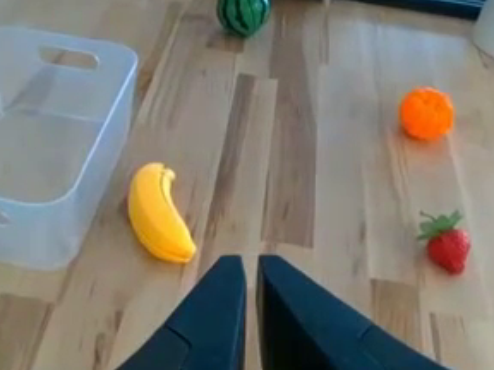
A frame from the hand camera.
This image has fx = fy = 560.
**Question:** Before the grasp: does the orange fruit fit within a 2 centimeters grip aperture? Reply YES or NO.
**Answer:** NO

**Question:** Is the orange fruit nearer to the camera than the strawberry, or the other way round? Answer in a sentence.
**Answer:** It looks like the strawberry is nearer.

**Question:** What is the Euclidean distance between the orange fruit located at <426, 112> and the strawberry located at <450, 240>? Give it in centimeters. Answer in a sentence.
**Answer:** It's about 15.8 centimeters.

